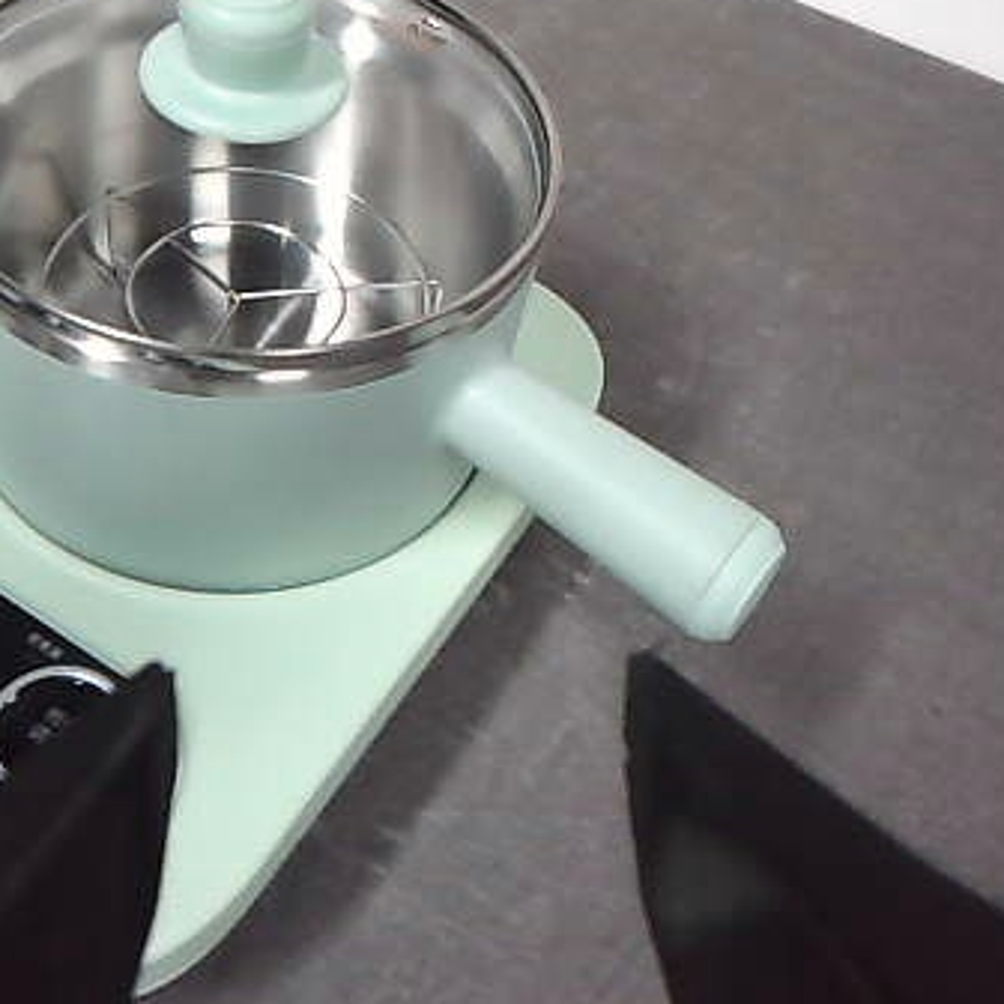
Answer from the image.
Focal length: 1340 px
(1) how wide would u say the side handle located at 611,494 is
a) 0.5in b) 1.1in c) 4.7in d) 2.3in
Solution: b) 1.1in
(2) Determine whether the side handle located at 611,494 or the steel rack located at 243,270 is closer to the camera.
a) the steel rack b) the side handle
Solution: b) the side handle
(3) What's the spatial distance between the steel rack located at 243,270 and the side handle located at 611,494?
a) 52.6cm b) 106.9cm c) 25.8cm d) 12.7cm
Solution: d) 12.7cm
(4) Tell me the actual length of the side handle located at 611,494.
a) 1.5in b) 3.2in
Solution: b) 3.2in
